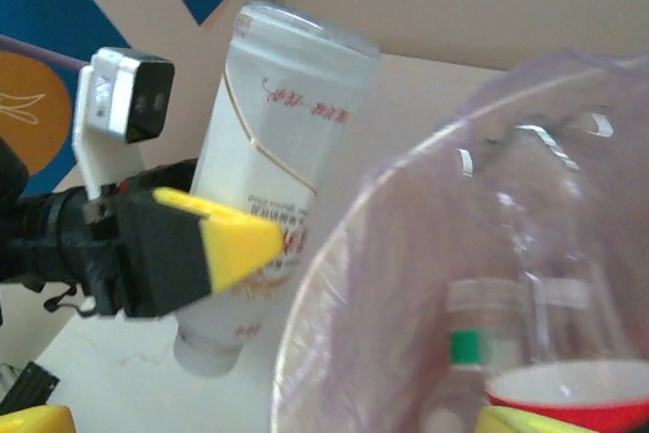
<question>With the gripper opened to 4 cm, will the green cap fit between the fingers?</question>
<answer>Yes</answer>
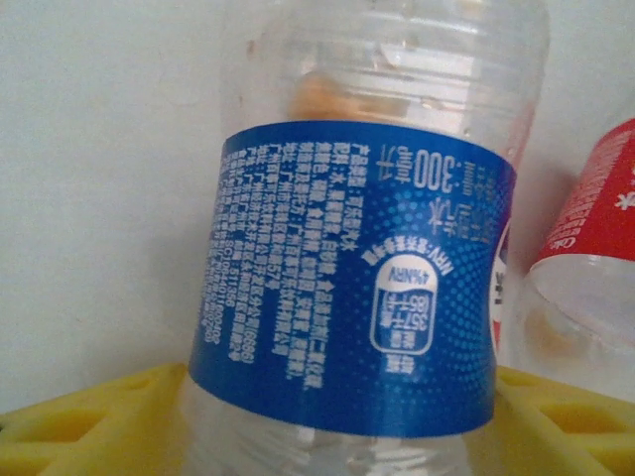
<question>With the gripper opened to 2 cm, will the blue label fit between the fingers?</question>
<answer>No</answer>
